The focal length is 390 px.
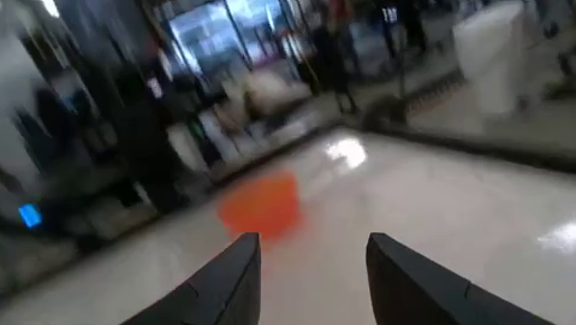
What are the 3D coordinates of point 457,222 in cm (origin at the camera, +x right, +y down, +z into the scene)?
(16.7, 5.9, 38.7)

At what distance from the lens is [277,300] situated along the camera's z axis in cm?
38.2

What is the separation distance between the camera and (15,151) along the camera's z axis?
322.8 cm

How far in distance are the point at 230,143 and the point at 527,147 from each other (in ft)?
6.331

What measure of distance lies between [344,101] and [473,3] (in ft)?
4.897

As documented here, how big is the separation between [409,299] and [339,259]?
0.337 metres

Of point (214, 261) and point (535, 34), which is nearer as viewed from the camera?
point (214, 261)

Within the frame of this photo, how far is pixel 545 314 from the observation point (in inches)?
10.32

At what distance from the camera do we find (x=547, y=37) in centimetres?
323.6

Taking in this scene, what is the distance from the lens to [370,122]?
0.723 m

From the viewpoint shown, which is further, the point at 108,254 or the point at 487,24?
the point at 487,24

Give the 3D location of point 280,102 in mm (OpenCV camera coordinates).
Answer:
(-46, -354, 2364)

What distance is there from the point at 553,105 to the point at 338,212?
92.22 inches

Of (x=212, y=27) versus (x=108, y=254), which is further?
(x=212, y=27)

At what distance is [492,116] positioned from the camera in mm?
2488

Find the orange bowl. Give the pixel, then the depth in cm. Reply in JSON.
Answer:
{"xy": [260, 207], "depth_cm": 54.4}

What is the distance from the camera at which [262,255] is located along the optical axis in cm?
47.2

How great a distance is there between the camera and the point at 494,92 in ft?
7.955
